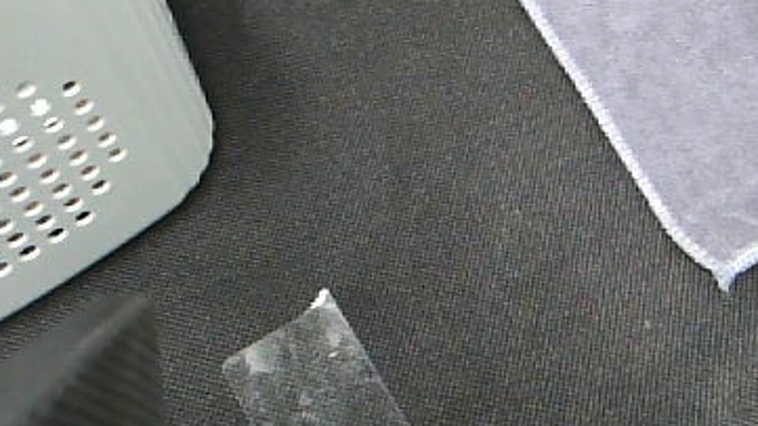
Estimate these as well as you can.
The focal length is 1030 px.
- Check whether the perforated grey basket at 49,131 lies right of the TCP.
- nope
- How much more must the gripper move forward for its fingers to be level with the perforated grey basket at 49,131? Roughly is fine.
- 19 cm ahead.
